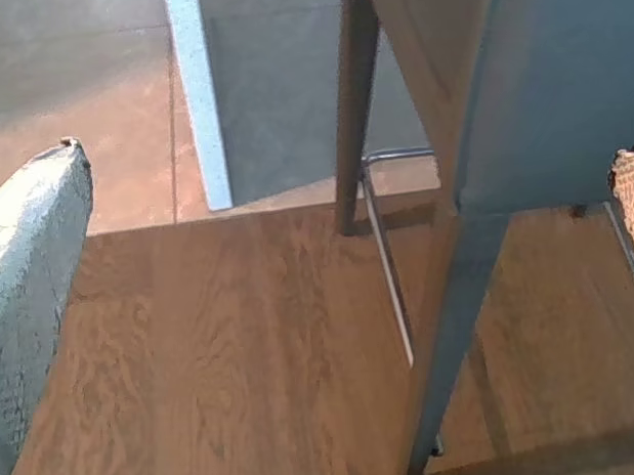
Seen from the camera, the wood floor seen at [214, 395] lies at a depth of 92.0 cm.
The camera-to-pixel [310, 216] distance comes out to 111.6 cm.
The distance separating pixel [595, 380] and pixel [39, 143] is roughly 102.7 cm.
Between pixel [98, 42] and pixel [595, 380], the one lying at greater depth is pixel [98, 42].
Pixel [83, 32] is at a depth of 145.1 cm.
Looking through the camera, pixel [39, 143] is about 123.7 cm away.
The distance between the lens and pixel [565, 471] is 86.1 cm.
